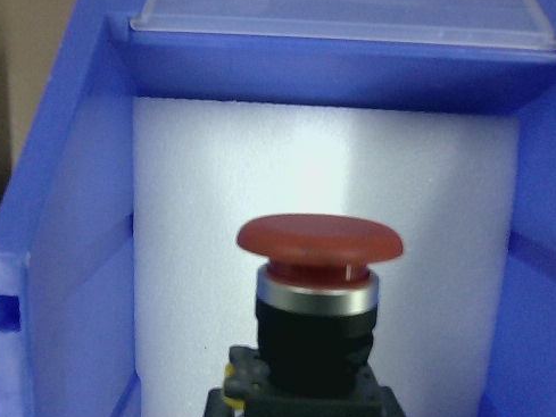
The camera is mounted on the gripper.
Distance between the spot at (48, 126) and the red-capped button at pixel (321, 243) please
(Unit: cm) -> 9.3 centimetres
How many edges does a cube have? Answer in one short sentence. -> A cube has twelve edges.
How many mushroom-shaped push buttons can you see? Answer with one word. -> One
Of the red-capped button at pixel (321, 243) and the spot at (304, 98), is the latter farther from the camera? Write 1 for yes and 0 for no. -> 1
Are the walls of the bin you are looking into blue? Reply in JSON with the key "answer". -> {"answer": "yes"}
depth of the spot at (224, 223)
(Unit: cm) -> 24.4 centimetres
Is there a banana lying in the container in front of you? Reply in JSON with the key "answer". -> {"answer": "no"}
